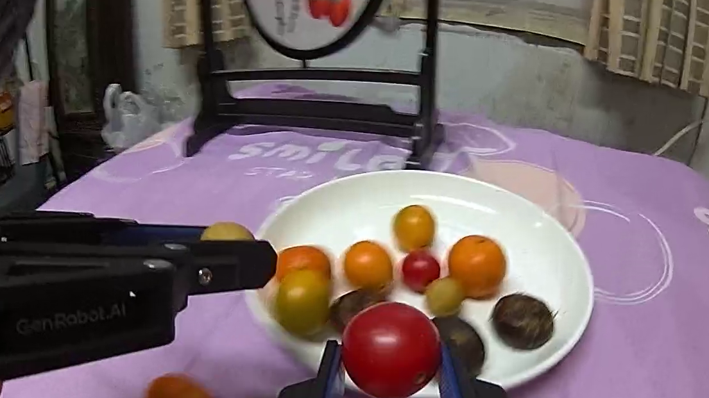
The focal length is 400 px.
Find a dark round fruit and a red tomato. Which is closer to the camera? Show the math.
Dark round fruit: at (521, 321), depth ≈ 23.7 cm
Red tomato: at (390, 344), depth ≈ 10.7 cm
Compare the depths: 10.7 < 23.7
Closer to the camera: red tomato
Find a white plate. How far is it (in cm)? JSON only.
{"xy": [336, 214], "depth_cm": 35.6}
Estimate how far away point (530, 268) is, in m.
0.309
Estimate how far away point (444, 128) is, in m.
0.549
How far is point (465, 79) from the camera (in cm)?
99.9
